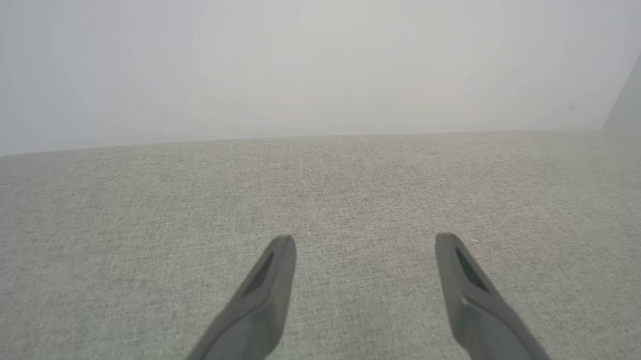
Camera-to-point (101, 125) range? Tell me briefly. About 51.0 centimetres.
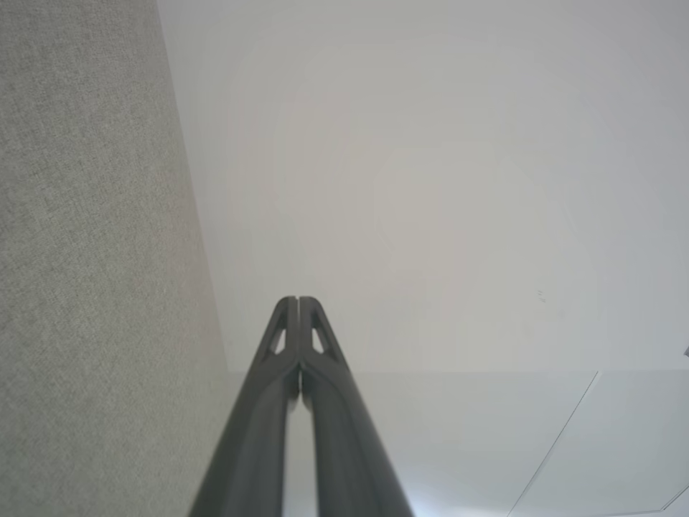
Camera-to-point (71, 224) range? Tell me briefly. About 17.7 centimetres.
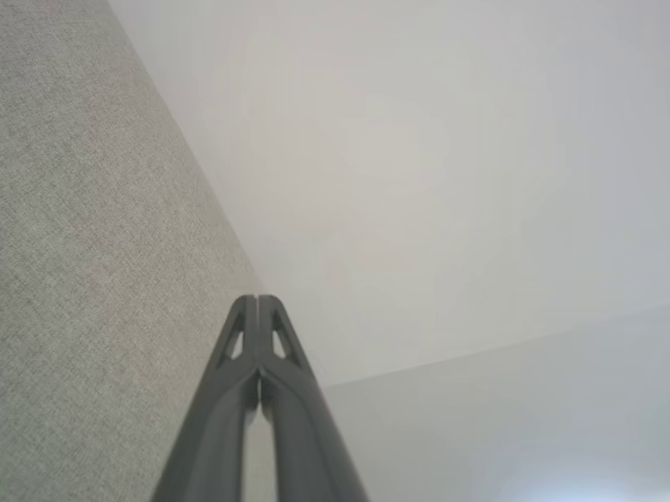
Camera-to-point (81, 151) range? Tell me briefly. About 22.1 centimetres.
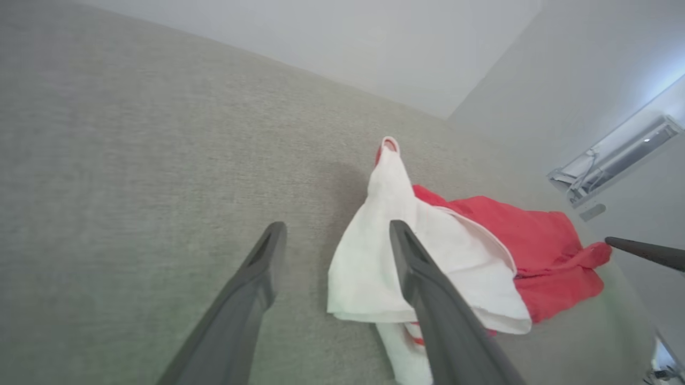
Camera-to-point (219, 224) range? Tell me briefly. About 16.1 centimetres.
